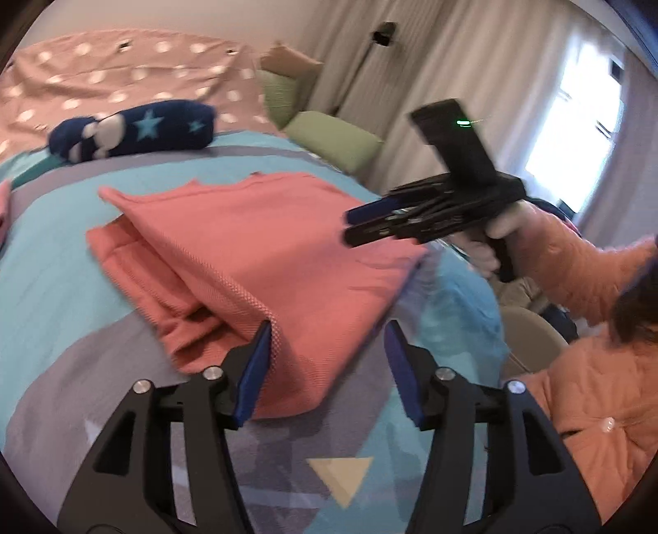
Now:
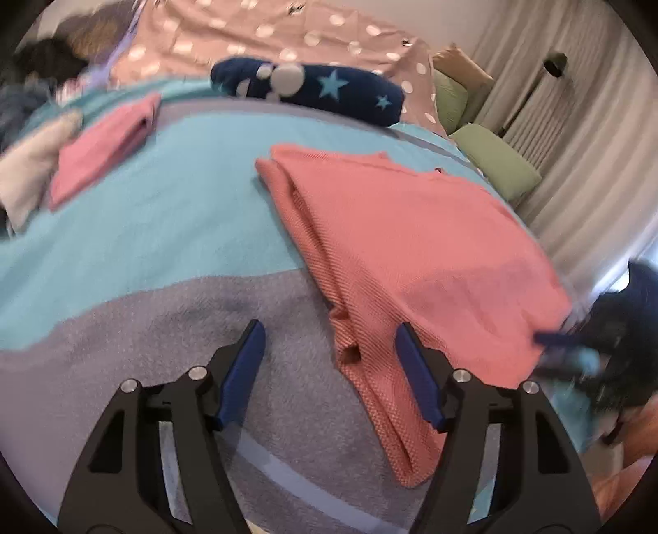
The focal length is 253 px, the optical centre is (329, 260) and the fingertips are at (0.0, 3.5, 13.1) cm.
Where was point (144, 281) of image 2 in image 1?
[42, 365]
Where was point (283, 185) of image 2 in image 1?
[108, 249]
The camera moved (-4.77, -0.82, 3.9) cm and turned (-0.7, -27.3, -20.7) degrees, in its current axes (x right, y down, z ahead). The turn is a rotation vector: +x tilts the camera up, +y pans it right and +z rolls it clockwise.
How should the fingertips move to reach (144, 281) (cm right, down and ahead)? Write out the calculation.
In image 1: (42, 365)
Lens distortion: too large to triangulate
Estimated depth ≈ 11.3 cm
Right of the camera ≈ -10.2 cm
Down from the camera ≈ 1.2 cm
From the fingertips = (right, down, depth) - fingertips = (-10.2, 1.2, 11.3) - (0.0, 3.5, 13.1) = (-10.2, -2.3, -1.8) cm
Between the fingers? no
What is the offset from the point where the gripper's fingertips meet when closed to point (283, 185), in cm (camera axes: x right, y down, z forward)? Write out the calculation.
In image 1: (108, 249)
Lens distortion: too large to triangulate
Estimated depth ≈ 17.4 cm
Right of the camera ≈ -3.3 cm
Down from the camera ≈ -5.4 cm
From the fingertips = (right, down, depth) - fingertips = (-3.3, -5.4, 17.4) - (0.0, 3.5, 13.1) = (-3.3, -8.9, 4.3) cm
Between the fingers? no
